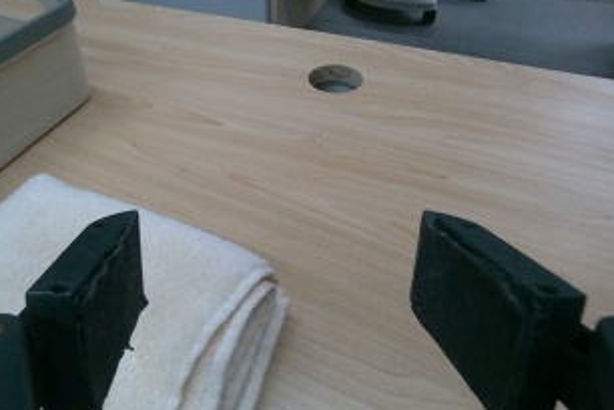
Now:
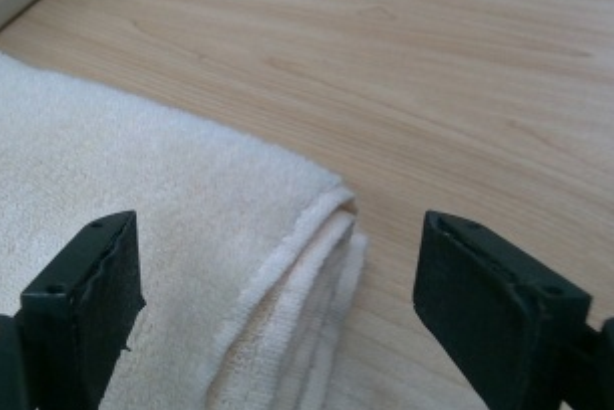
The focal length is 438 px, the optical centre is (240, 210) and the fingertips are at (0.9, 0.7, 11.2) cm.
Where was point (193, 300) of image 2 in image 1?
[176, 333]
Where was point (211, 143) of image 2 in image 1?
[189, 240]
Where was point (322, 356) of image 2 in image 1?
[256, 373]
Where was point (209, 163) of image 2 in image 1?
[187, 252]
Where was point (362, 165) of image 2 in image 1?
[291, 251]
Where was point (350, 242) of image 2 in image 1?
[275, 301]
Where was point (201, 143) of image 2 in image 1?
[183, 240]
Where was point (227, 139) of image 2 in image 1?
[199, 237]
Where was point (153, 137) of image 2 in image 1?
[153, 236]
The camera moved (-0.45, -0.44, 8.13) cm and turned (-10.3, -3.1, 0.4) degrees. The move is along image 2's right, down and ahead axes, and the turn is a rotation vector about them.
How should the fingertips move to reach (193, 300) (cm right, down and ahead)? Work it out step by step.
In image 1: (176, 333)
Lens distortion: small
Corrected for the turn = (176, 333) rotated by (10.3, 3.1, -0.4) degrees = (202, 251)
Disparity in y = 251 - 300 = -49 px
Pixels from centre = 251 - 210 = 41 px
Depth = (focal length × move down - pixels from centre × move ahead) / disparity = (438 × (-0.44) - 41 × 8.13) / (-49) = (-192.72 - 333.33) / (-49) = -526.05 / (-49) = 10.7 cm
Right of the camera = (x - centre x) × depth / focal length = (193 - 240) × 10.7 / 438 = -1.1 cm
Down from the camera = (y - centre y) × depth / focal length = (300 - 210) × 10.7 / 438 = 2.2 cm
Offset = (right, down, depth) - fingertips = (-1.1, 2.2, 10.7) - (0.9, 0.7, 11.2) = (-2.0, 1.5, -0.5) cm
Between the fingers? maybe
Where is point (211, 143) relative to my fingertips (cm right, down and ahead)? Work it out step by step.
In image 1: (189, 240)
Lens distortion: small
Corrected for the turn = (189, 240) rotated by (10.3, 3.1, -0.4) degrees = (213, 161)
Disparity in y = 161 - 143 = 18 px
Pixels from centre = 161 - 210 = -49 px
Depth = (focal length × move down - pixels from centre × move ahead) / disparity = (438 × (-0.44) - (-49) × 8.13) / 18 = (-192.72 - (-398.37)) / 18 = 205.65 / 18 = 11.4 cm
Right of the camera = (x - centre x) × depth / focal length = (211 - 240) × 11.4 / 438 = -0.8 cm
Down from the camera = (y - centre y) × depth / focal length = (143 - 210) × 11.4 / 438 = -1.7 cm
Offset = (right, down, depth) - fingertips = (-0.8, -1.7, 11.4) - (0.9, 0.7, 11.2) = (-1.7, -2.4, 0.2) cm
Between the fingers? no
